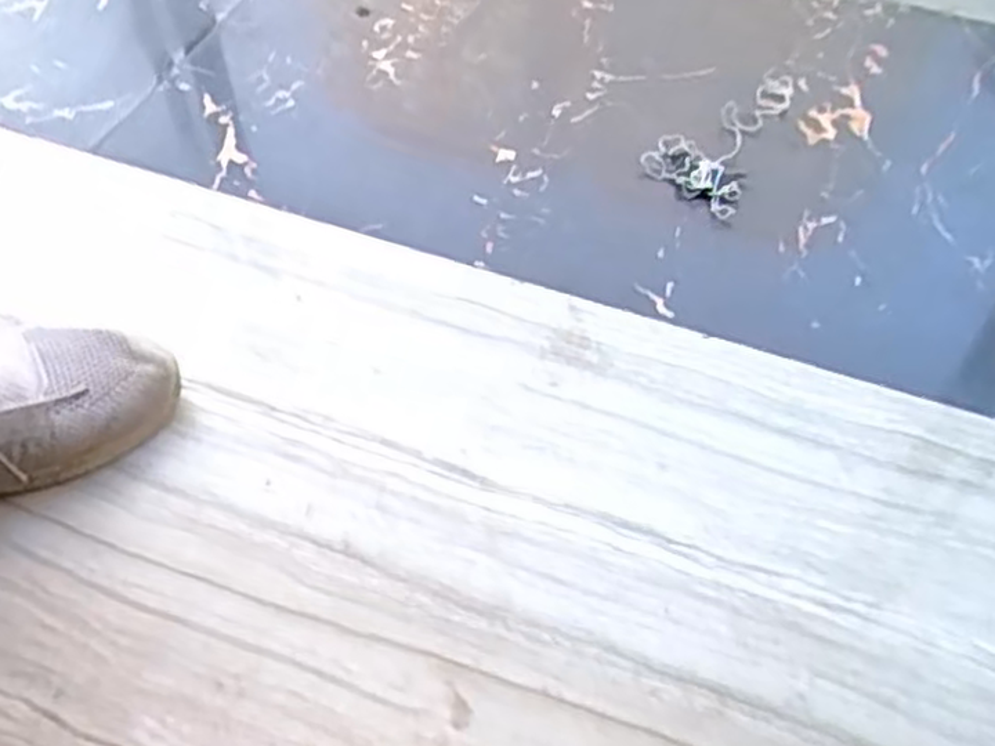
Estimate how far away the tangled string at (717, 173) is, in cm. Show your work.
Opposite edges: (786, 75), (714, 220)
Physical size: about 11.3 cm
Size in the image = sqrt((786 - 714)^2 + (220 - 75)^2) = 162 px
Focal length: about 980 px
Distance from the camera = focal length * physical size / size in the image = 980 * 11.3 / 162 = 68.4 cm
